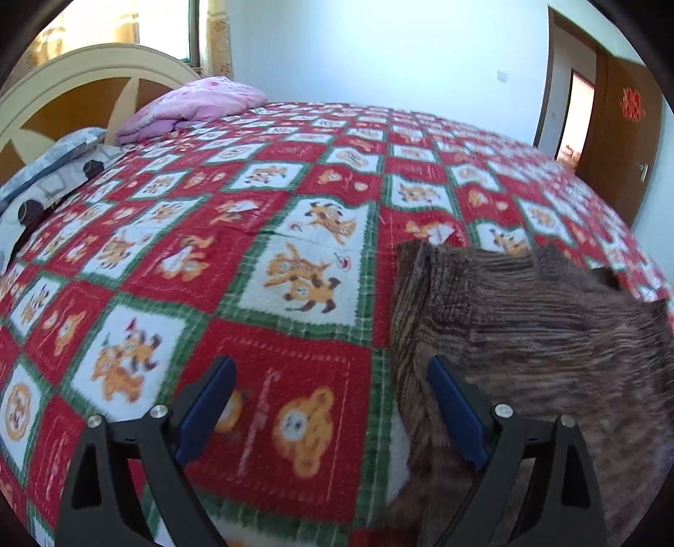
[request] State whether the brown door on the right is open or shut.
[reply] The brown door is open.
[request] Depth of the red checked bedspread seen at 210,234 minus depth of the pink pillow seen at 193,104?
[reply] -46.5 cm
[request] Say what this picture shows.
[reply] A gripper's two jaws reach over a bed where a brown knitted garment lies on a patterned cover.
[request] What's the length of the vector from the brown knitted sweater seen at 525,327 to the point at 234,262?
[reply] 20.4 cm
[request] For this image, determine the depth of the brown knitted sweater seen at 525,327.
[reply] 12.9 cm
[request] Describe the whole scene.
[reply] A bedroom with pale walls is seen from behind a dark gripper with blue pads on its jaws. The bed has a red, white and green checked cover with cartoon animals, and a brown knitted garment lies on it. Bedding is piled near the curved headboard on the left, and a doorway is at the back right.
